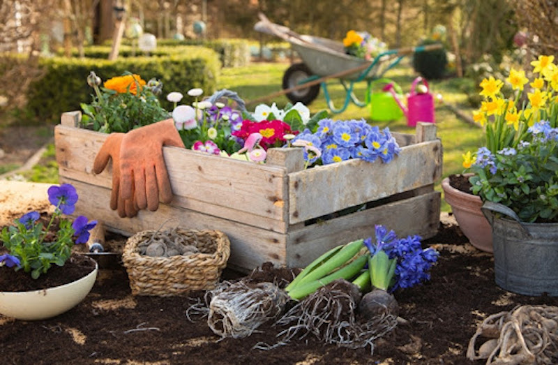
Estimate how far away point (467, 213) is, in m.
3.381
